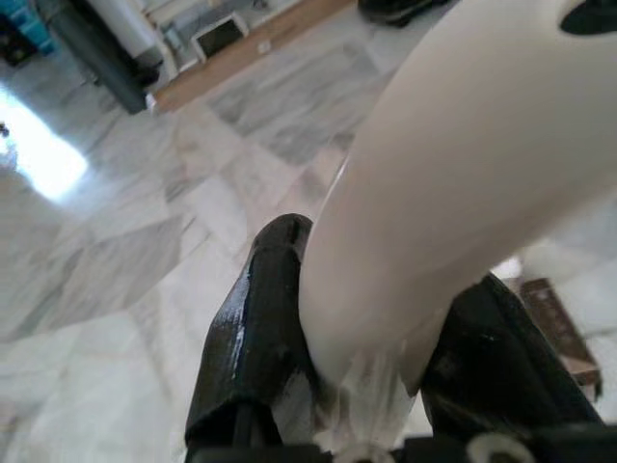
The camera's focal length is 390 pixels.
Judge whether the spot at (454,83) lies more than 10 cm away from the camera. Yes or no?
No.
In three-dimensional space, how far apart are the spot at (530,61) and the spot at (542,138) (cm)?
1.3
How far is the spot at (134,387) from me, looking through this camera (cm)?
89.2
